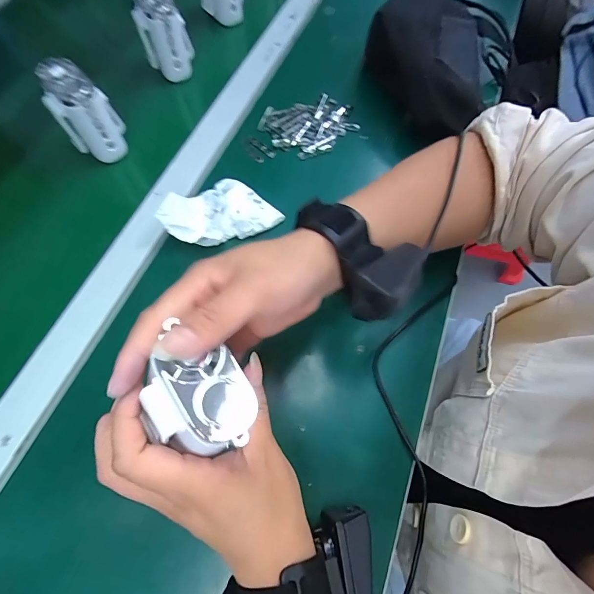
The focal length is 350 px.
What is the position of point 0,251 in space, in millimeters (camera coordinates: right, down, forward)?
(-502, -77, 580)

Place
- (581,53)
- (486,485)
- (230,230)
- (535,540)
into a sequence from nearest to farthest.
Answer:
(535,540), (486,485), (230,230), (581,53)

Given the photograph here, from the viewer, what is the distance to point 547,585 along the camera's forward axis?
0.17m

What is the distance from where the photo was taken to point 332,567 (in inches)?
8.62

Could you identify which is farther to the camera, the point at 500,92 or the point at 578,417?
the point at 500,92

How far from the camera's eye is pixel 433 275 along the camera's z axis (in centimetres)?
33.0

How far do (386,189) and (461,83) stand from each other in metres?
0.23

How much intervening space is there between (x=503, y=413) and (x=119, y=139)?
1.493 ft

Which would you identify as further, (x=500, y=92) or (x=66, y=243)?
(x=66, y=243)

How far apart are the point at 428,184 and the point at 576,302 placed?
12.4cm

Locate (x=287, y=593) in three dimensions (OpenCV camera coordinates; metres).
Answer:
(-0.005, 0.160, 0.186)

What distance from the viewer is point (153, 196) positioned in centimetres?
38.2

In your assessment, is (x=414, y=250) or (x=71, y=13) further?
(x=71, y=13)

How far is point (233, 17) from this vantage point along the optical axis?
0.52 meters

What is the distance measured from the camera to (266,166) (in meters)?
0.41

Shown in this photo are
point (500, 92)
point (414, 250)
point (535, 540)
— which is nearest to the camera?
point (535, 540)

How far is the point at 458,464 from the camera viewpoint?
0.23 metres

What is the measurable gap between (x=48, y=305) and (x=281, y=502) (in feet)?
1.97

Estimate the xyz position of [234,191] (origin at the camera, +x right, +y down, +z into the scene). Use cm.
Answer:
(-6.9, -11.5, 37.9)

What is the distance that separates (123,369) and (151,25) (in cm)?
43.4

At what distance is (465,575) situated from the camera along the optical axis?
0.638 ft

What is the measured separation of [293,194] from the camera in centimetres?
39.2

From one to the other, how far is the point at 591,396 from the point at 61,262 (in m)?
0.73
